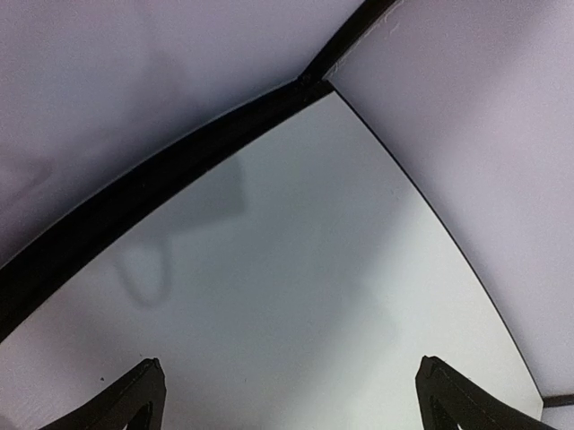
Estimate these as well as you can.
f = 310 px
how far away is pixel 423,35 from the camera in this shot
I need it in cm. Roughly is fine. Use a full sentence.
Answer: The distance from the camera to pixel 423,35 comes out to 40 centimeters.
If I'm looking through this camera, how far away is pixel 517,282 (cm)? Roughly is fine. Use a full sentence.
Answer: Pixel 517,282 appears at a camera distance of 52 centimeters.
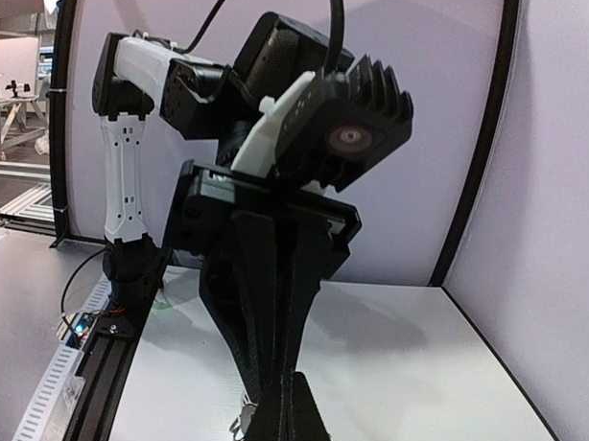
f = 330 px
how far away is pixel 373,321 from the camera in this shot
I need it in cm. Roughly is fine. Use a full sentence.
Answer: The distance from the camera to pixel 373,321 comes out to 65 centimeters.
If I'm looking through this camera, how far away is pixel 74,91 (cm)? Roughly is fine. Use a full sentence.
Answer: Pixel 74,91 appears at a camera distance of 57 centimeters.
